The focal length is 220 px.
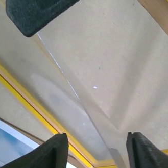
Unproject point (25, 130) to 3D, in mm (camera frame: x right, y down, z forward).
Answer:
(-109, 89, 425)

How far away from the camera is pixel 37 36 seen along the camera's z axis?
39.5cm

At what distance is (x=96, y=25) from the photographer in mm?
376

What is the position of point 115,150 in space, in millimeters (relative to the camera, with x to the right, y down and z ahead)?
(60, 125, 404)

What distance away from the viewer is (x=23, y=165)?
0.088m

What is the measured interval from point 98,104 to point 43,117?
10.6 centimetres

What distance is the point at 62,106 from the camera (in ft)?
1.338

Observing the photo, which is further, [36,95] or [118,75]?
[36,95]

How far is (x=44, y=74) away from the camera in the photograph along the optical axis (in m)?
0.404

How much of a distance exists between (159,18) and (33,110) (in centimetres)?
33.0

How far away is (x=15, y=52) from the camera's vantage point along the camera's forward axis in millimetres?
406

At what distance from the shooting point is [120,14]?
0.367m

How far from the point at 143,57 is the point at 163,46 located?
0.126 ft

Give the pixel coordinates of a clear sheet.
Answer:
(70, 98)

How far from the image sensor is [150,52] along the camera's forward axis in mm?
368

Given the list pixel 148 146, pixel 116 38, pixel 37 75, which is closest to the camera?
pixel 148 146

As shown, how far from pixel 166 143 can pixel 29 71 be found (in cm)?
28.2

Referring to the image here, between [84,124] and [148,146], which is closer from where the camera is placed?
[148,146]
